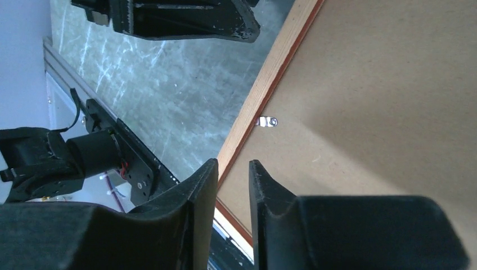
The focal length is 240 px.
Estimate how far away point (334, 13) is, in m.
0.16
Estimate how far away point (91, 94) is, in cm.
42.0
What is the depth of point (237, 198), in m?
0.25
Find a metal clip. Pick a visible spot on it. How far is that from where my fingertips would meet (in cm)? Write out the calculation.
Where the fingertips would meet: pixel (233, 164), depth ≈ 14.9 cm
Metal clip: pixel (265, 121), depth ≈ 20.6 cm
Forward = object depth − fingertip depth = 20.6 − 14.9 = 5.7 cm
Right of the fingertips ≈ 2.5 cm
Down from the fingertips ≈ -2.9 cm
Straight-line distance = √(forward² + right² + down²) = √(5.7² + 2.5² + (-2.9)²) = 6.9 cm
